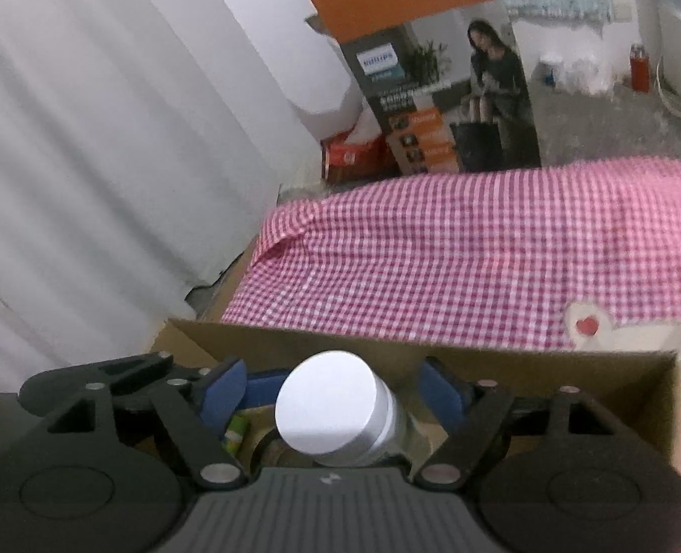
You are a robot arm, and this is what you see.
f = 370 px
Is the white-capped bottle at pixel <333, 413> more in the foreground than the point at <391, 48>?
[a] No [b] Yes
b
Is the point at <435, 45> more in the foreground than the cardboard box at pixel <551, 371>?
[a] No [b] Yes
a
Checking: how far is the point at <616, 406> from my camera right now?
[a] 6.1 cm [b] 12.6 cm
b
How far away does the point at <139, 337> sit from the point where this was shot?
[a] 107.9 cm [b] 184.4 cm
a
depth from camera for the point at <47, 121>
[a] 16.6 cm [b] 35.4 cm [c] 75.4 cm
c
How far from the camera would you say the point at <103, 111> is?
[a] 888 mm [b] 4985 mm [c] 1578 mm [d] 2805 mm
a
